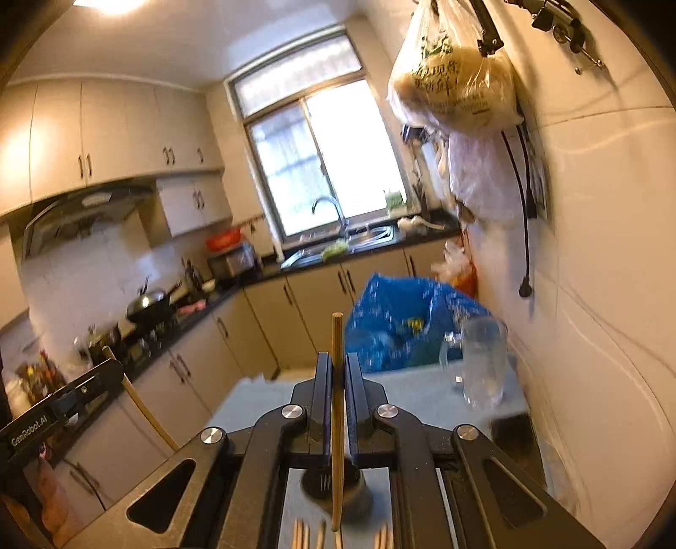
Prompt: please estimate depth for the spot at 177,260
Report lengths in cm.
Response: Close to 177.0 cm.

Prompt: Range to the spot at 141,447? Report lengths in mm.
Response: I'd estimate 738 mm.

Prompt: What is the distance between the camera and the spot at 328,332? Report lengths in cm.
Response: I'd estimate 168.9 cm.

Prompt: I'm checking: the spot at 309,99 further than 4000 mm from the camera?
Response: No

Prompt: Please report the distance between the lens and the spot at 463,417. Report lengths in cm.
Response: The spot at 463,417 sits about 37.5 cm away.

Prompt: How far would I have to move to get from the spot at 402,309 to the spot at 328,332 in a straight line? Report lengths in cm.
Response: Best guess: 94.6 cm.

